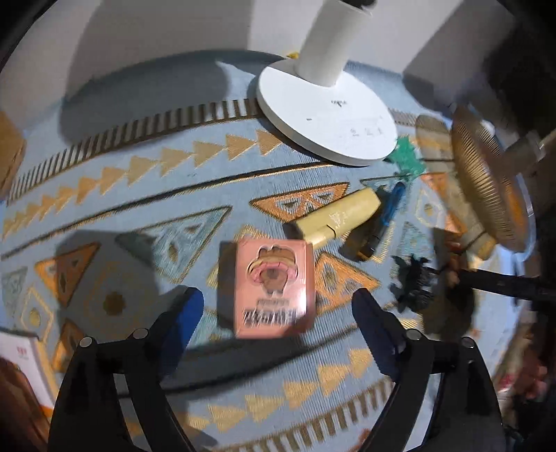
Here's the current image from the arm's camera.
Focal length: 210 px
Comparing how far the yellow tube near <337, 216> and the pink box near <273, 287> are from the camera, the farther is the yellow tube.
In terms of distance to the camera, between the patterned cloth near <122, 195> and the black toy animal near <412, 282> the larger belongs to the black toy animal.
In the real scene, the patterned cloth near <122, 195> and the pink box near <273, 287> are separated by 13 cm, point to point.
